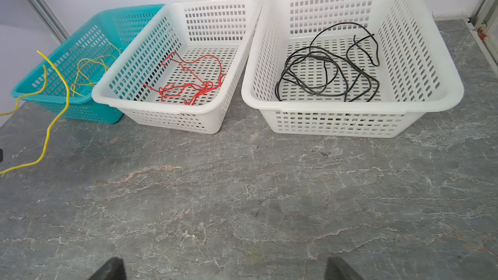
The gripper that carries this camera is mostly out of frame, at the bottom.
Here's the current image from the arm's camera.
Q1. How far do the arm's fingertips sit from the white basket seen at [416, 73]? Give it in centimeters.
A1. 40.3

